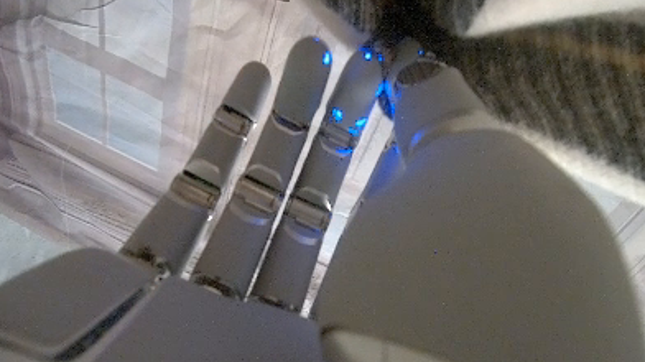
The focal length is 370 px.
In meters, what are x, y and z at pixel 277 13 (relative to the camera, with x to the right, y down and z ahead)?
(-0.050, -0.164, 0.406)

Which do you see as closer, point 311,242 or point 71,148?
point 311,242

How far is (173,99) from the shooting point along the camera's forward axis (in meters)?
0.48

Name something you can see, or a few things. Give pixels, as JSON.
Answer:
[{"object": "cloth", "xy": [593, 55]}]

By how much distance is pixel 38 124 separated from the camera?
0.55 m

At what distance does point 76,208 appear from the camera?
604 millimetres

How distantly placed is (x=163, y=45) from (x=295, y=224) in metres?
0.41

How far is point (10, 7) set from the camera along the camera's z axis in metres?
0.48

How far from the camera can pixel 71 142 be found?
1.795ft

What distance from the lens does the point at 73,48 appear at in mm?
476

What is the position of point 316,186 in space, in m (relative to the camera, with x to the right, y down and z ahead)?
(-0.002, 0.002, 0.124)

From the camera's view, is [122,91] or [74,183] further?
[74,183]

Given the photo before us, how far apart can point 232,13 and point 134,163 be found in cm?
26.5

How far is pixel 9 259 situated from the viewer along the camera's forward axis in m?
0.79

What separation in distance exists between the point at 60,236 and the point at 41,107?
0.24m

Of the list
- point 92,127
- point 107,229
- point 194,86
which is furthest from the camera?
point 107,229

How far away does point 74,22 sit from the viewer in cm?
45.9

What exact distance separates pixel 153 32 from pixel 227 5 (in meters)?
0.10
